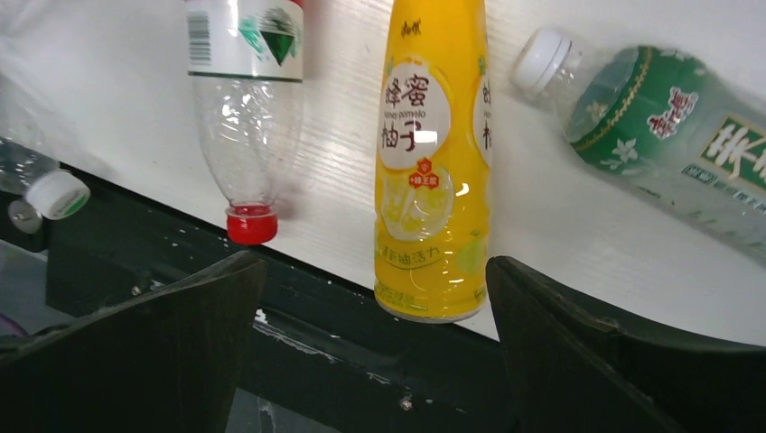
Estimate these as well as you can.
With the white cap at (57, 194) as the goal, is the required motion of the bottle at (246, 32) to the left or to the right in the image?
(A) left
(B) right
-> (A) left
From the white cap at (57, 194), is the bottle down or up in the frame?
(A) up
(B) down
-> (A) up
